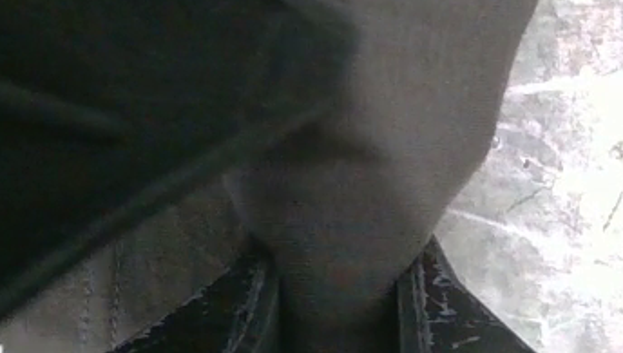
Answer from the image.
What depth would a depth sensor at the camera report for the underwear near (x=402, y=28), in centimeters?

About 11.0cm.

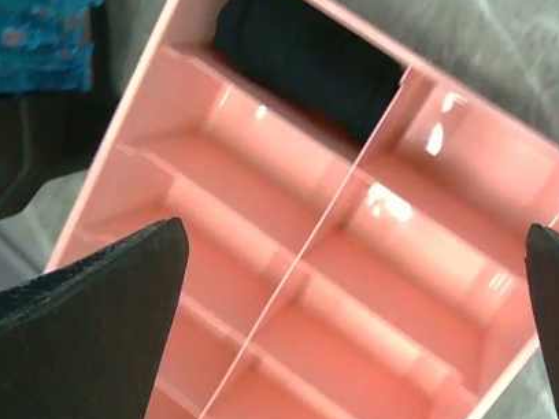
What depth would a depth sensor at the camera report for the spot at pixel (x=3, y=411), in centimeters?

About 8.7cm.

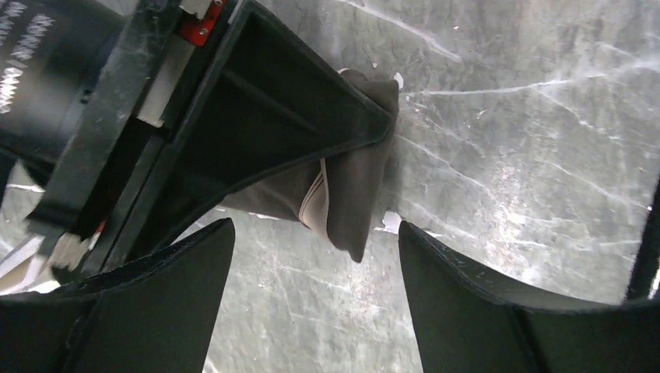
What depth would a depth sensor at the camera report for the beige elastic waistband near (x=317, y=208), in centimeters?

About 18.5cm.

